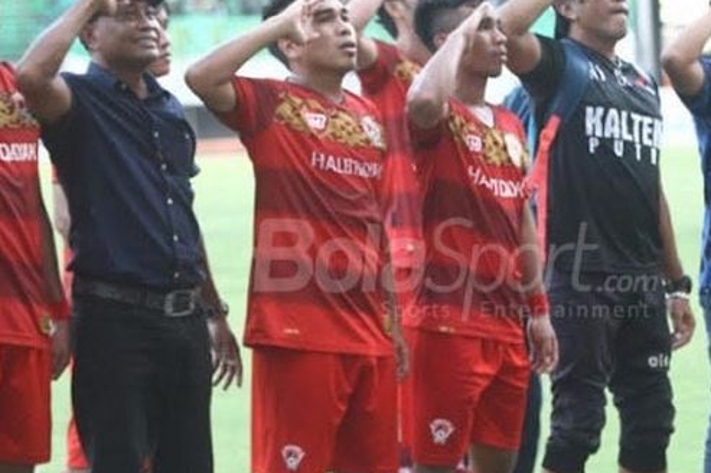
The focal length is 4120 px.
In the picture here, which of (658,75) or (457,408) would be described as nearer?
(457,408)

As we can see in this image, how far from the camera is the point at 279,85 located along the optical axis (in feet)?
43.1

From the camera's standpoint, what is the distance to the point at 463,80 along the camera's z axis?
45.6ft

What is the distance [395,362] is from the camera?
13.2 meters

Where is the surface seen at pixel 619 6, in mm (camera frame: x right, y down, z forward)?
(926, -807, 14456)

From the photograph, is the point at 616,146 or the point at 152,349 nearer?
the point at 152,349

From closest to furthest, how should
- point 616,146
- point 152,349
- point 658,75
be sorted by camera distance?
1. point 152,349
2. point 616,146
3. point 658,75

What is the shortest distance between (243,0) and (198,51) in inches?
98.1

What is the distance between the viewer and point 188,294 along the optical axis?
12042mm

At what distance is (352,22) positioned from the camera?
1435cm

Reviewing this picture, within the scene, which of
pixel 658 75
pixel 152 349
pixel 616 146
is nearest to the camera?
pixel 152 349

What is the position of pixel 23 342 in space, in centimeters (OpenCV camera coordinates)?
(-96, 31, 1194)

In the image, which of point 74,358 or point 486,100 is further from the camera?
point 486,100

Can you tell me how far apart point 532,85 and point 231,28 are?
62.7 meters

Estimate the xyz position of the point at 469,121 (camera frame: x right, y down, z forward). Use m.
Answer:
(0.38, -0.38, 13.76)

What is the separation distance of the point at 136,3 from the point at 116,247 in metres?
0.82

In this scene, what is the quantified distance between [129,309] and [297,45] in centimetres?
178

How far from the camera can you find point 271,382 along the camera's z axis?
12.8 m

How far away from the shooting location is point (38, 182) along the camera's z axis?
12.4 meters

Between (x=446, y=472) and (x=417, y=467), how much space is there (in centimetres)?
11

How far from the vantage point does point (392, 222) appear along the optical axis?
15.9 meters

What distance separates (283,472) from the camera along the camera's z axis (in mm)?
12705

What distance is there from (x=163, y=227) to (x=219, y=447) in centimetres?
865
